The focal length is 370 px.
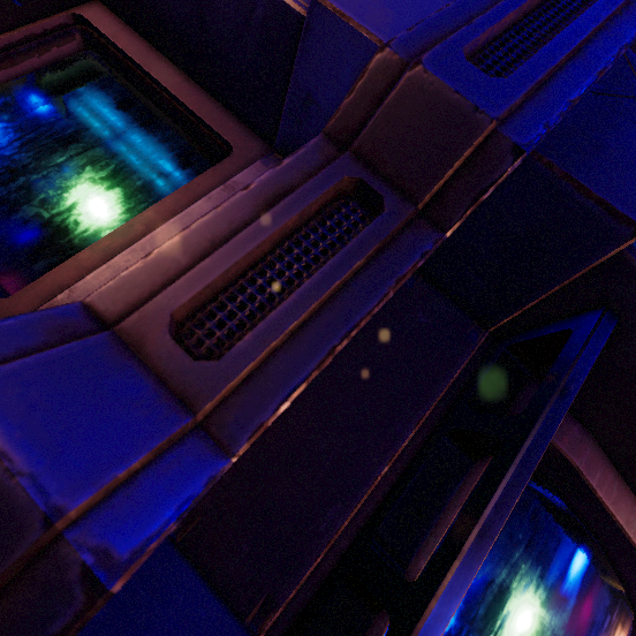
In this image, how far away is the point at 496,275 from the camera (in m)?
1.26

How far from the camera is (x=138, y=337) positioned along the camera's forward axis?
2.13 feet

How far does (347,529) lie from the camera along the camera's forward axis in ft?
3.98

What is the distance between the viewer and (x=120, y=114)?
1.90 metres

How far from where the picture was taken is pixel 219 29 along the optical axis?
5.10ft

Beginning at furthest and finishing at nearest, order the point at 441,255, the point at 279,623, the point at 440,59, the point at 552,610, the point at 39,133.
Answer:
the point at 39,133 → the point at 552,610 → the point at 441,255 → the point at 279,623 → the point at 440,59

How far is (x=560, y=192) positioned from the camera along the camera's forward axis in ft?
3.31

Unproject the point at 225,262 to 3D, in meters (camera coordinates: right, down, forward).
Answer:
(-0.18, -0.11, 0.72)

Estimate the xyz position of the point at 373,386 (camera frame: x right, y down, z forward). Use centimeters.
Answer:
(19, 23, 126)

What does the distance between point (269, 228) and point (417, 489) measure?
98 centimetres

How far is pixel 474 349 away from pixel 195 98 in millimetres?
1724

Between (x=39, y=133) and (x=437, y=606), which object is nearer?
(x=437, y=606)

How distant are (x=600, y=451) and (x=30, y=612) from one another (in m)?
1.90

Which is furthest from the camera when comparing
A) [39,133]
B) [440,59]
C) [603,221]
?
[39,133]

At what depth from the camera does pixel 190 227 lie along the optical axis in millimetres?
760

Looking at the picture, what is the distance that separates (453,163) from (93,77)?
212cm

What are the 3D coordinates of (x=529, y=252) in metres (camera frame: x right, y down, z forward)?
(0.67, -0.21, 1.15)

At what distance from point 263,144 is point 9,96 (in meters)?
1.33

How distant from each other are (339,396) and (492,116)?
0.89 m

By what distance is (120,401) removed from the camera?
56 centimetres

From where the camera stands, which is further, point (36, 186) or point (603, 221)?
point (36, 186)

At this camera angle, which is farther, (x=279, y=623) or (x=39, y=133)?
(x=39, y=133)

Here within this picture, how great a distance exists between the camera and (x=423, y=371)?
1.31m
